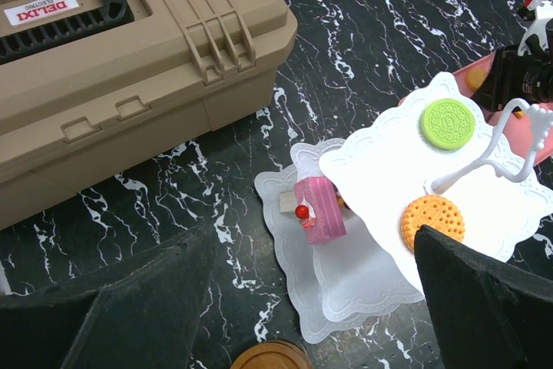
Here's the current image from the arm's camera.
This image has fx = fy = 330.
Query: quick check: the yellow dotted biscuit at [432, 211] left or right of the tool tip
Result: right
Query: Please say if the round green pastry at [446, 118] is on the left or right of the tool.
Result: right
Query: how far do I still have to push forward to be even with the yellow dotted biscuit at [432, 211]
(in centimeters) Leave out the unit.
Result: 6.4
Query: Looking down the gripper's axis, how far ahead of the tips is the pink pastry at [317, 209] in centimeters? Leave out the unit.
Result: 11.3
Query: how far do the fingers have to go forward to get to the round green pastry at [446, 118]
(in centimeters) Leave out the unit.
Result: 13.7
